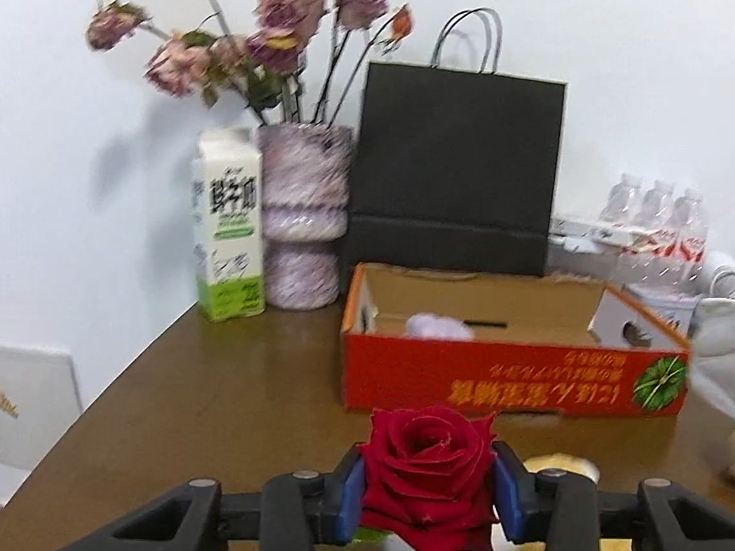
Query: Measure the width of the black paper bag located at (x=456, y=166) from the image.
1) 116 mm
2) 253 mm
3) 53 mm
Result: 2
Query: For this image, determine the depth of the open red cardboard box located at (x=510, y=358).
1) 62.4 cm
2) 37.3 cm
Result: 2
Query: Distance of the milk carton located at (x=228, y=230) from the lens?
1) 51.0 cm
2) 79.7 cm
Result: 1
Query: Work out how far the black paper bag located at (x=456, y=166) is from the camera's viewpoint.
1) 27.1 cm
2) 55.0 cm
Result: 2
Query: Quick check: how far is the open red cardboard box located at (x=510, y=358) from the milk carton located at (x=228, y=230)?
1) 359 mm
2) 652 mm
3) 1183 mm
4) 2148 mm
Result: 1
